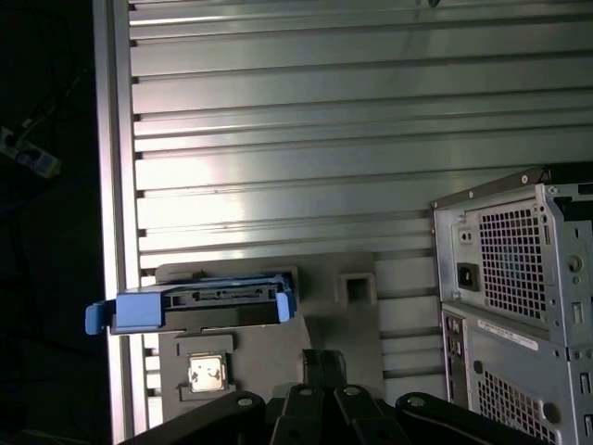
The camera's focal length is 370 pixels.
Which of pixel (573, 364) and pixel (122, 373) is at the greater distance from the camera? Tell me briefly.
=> Of pixel (573, 364) and pixel (122, 373), the more distant from the viewpoint is pixel (122, 373).
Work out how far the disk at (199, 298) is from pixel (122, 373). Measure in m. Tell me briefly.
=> The straight-line distance between the disk at (199, 298) and pixel (122, 373) is 0.212 m.
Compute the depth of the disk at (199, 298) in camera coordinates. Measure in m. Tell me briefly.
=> In camera coordinates, the disk at (199, 298) has a depth of 0.215 m.
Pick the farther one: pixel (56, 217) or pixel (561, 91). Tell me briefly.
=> Depth comparison of pixel (56, 217) and pixel (561, 91): the farther is pixel (56, 217).
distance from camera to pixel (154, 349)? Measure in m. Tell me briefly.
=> From the viewpoint of this photo, pixel (154, 349) is 0.366 m away.
